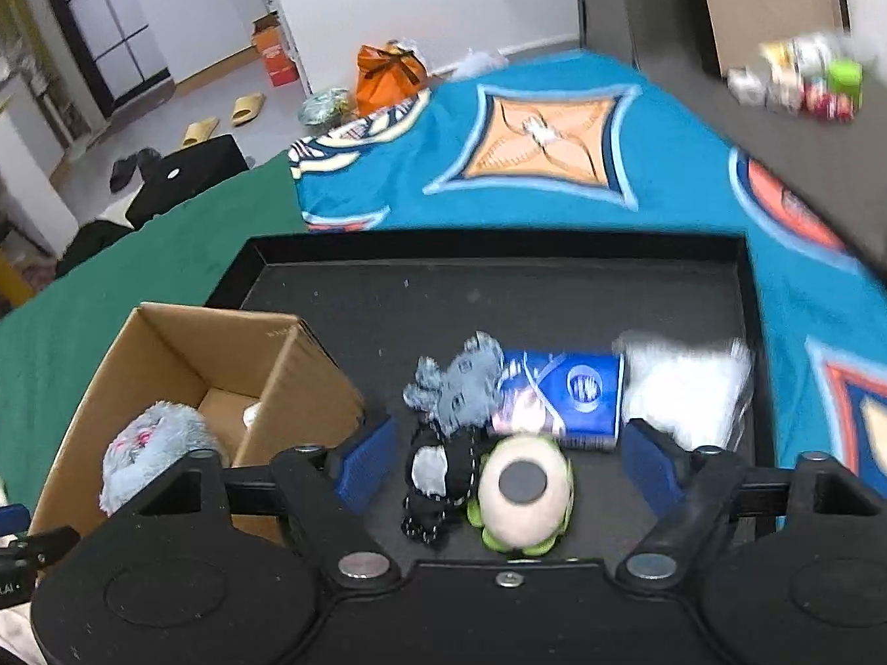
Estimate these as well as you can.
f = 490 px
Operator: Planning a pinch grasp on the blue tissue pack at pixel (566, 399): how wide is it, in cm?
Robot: about 6.5 cm
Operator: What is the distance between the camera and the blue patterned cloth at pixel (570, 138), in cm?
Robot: about 44.3 cm
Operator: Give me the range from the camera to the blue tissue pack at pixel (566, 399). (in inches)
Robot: about 10.2 in
